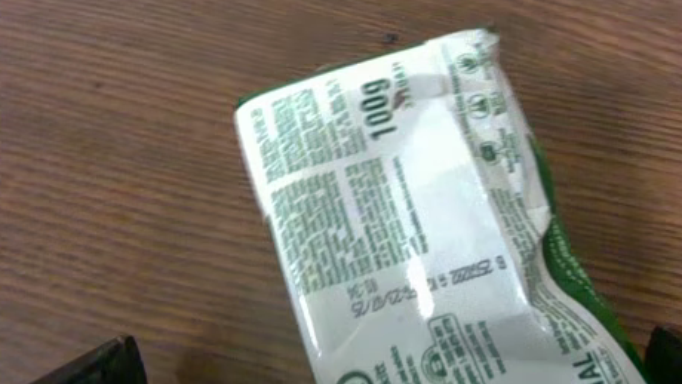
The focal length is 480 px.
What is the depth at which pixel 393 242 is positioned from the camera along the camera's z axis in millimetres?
82

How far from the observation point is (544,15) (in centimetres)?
12.8

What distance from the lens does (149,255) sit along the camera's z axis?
11.7 cm

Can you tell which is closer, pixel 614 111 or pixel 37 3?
pixel 614 111

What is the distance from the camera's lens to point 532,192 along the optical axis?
84 millimetres

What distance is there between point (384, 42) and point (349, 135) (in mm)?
52

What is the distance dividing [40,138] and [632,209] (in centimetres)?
14.9

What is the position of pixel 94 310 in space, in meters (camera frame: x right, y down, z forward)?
(-0.056, 0.027, 0.114)

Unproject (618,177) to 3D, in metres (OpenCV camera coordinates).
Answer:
(0.069, -0.004, 0.114)

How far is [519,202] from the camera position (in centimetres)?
8.3

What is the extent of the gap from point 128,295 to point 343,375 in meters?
0.061

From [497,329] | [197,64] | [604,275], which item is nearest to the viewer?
[497,329]

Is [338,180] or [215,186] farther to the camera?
[215,186]

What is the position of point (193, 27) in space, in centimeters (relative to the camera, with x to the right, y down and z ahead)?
(-4.0, -4.5, 13.4)

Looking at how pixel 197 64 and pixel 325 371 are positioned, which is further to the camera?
pixel 197 64

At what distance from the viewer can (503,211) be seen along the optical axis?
82mm

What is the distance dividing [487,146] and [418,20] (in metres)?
0.060

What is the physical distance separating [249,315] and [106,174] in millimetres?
51

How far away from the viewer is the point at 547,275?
80 millimetres

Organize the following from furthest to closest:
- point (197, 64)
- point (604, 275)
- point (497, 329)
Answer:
point (197, 64), point (604, 275), point (497, 329)

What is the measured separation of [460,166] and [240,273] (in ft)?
0.192

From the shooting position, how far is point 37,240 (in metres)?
0.120

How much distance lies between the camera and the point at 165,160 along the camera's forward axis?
4.87 inches
